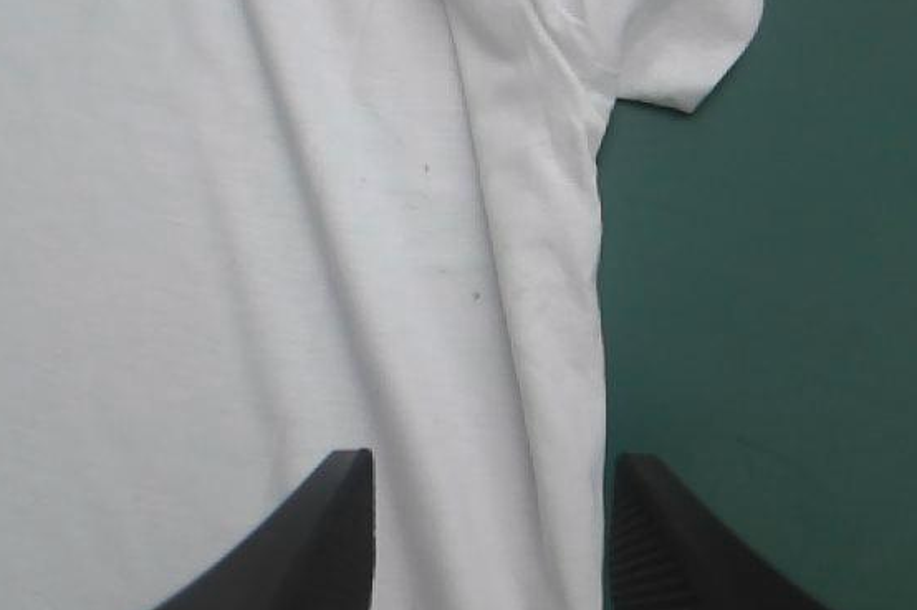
(1) Distance from the end of the fingers to the T-shirt near (x=277, y=200), please. Report lengths in cm.
Solution: Close to 22.2 cm.
